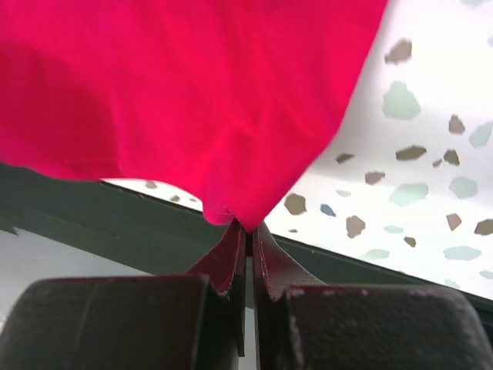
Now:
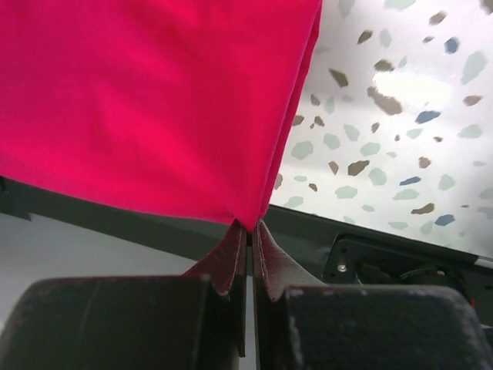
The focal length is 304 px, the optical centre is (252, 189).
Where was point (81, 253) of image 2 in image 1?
[81, 272]
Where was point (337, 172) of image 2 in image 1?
[456, 228]
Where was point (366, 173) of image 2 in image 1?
out of view
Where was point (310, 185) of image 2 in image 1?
[405, 239]
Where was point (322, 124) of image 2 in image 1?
[456, 162]
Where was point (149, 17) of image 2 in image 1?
out of view
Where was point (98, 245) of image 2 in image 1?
[102, 268]
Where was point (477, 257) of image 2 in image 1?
out of view
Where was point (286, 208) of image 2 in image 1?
[360, 260]
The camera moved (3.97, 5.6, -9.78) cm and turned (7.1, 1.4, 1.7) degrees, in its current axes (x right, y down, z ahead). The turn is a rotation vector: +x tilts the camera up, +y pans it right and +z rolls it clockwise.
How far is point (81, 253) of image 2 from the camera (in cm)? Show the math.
Match in image 1: (81, 272)
Lens distortion: small
With the camera's turn undone = (81, 272) rotated by (-7.1, -1.4, -1.7) degrees = (66, 321)
Parallax in y = 321 - 253 = 68 px
Pixels from centre = 321 - 189 = 132 px
Depth = (focal length * move down - pixels from centre * move ahead) / parallax = (304 * 5.6 - 132 * (-9.78)) / 68 = (1702.4 - (-1290.96)) / 68 = 2993.36 / 68 = 44.0 cm
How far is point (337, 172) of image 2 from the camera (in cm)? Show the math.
Match in image 1: (456, 228)
Lens distortion: small
With the camera's turn undone = (456, 228) rotated by (-7.1, -1.4, -1.7) degrees = (451, 260)
Parallax in x = 451 - 337 = 114 px
Pixels from centre = 451 - 252 = 199 px
Depth = (focal length * move right - pixels from centre * move ahead) / parallax = (304 * 3.97 - 199 * (-9.78)) / 114 = (1206.88 - (-1946.22)) / 114 = 3153.1 / 114 = 27.7 cm
